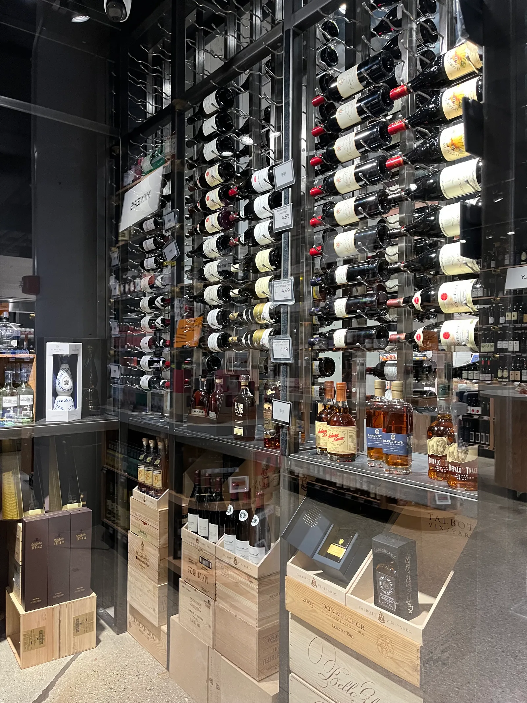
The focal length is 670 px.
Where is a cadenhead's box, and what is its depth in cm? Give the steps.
Location: (34, 562)
Endpoints: (34, 609), (35, 515)
Apparent size = √((35 - 34)² + (609 - 515)²) = 94 px
Real size ≈ 36.8 cm
Distance from the camera = focal length · real size / apparent size = 670 · 36.8 / 94 = 262.3 cm
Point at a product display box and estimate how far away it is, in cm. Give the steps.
Location: (63, 382)
Endpoints: (62, 422), (64, 342)
Apparent size = √((64 - 62)² + (422 - 342)²) = 80 px
Real size ≈ 32.5 cm
Distance from the camera = focal length · real size / apparent size = 670 · 32.5 / 80 = 272.2 cm
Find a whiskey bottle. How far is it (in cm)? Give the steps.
Location: (440, 436)
Endpoints: (436, 480), (445, 383)
Apparent size = √((445 - 436)² + (480 - 383)²) = 97 px
Real size ≈ 25.5 cm
Distance from the camera = focal length · real size / apparent size = 670 · 25.5 / 97 = 176.1 cm
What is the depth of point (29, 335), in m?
2.585
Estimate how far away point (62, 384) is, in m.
2.737
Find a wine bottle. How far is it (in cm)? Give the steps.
Location: (443, 70)
Endpoints: (390, 97), (478, 51)
Apparent size = √((478 - 390)² + (97 - 51)²) = 99 px
Real size ≈ 25.6 cm
Distance from the camera = focal length · real size / apparent size = 670 · 25.6 / 99 = 173.3 cm
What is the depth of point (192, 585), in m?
2.465
